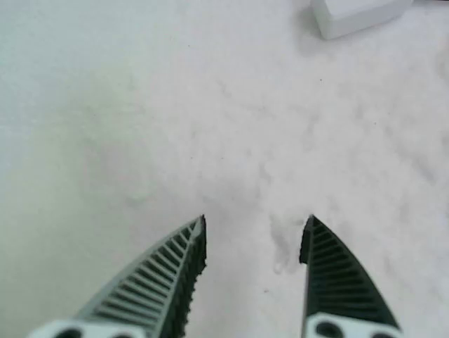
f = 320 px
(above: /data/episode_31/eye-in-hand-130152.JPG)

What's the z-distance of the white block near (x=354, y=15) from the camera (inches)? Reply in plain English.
Depth: 6.6 inches.
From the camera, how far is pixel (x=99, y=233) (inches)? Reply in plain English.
That's 7.5 inches.
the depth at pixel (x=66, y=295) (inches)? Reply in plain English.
It's roughly 7.3 inches from the lens.
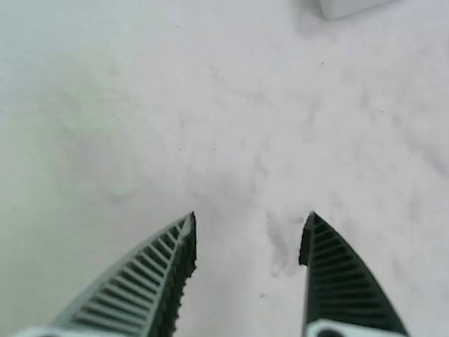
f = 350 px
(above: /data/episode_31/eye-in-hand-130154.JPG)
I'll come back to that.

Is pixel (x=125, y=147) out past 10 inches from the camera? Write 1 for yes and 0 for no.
0
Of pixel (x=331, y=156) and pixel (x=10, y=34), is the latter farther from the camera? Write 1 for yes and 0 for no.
1
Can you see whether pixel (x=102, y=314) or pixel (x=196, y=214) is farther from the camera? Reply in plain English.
The more distant is pixel (x=196, y=214).
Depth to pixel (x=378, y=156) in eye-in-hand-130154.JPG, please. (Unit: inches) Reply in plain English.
Estimated at 6.7 inches.
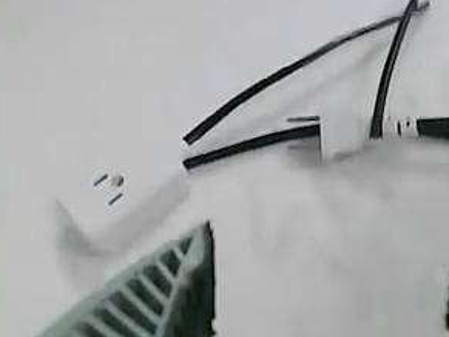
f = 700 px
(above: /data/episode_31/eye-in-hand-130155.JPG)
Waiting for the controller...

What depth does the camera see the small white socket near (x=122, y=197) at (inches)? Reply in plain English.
That's 11.3 inches.
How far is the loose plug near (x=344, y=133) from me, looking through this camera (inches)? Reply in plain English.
That's 11.2 inches.
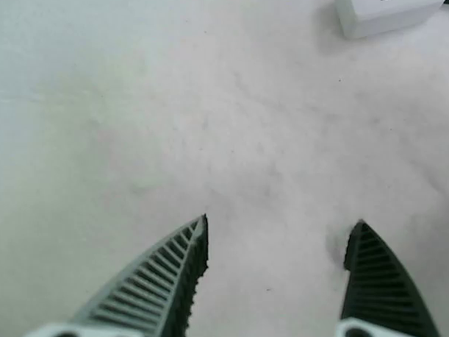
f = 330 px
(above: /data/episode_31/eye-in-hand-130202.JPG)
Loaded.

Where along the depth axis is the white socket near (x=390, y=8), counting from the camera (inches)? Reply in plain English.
6.6 inches, roughly.
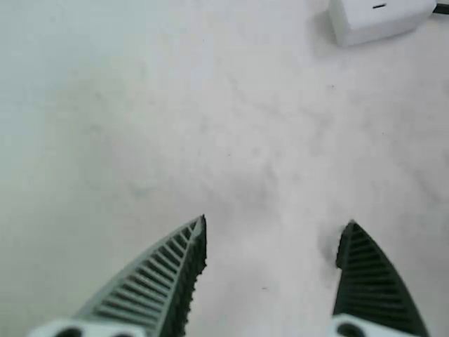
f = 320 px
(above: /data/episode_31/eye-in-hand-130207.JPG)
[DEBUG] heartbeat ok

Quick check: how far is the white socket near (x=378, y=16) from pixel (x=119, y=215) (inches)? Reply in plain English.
About 7.1 inches.
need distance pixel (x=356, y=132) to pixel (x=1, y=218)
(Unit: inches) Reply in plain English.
The distance is about 8.7 inches.
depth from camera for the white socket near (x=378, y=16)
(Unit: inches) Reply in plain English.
6.6 inches from the camera.
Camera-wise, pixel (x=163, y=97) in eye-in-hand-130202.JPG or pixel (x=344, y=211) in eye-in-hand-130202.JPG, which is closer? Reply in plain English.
Pixel (x=344, y=211) in eye-in-hand-130202.JPG, I think.
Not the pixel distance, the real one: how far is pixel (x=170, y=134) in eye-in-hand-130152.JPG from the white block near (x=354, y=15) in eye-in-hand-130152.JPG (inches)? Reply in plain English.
Roughly 4.7 inches.
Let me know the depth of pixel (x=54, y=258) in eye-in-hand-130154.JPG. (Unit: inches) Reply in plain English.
About 7.4 inches from the camera.
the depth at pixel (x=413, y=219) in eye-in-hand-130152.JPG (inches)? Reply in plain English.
Its depth is about 6.3 inches.
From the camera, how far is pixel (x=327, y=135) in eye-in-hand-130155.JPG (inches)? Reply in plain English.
Somewhere near 11.3 inches.
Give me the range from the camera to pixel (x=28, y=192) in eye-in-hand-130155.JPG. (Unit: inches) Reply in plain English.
The camera is 12.8 inches from pixel (x=28, y=192) in eye-in-hand-130155.JPG.
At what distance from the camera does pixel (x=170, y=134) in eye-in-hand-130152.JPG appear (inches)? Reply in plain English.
7.6 inches or so.
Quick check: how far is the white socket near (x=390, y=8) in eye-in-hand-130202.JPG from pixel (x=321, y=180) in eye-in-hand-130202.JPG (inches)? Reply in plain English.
They're about 3.7 inches apart.
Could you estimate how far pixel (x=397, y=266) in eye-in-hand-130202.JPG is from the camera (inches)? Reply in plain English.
3.8 inches or so.
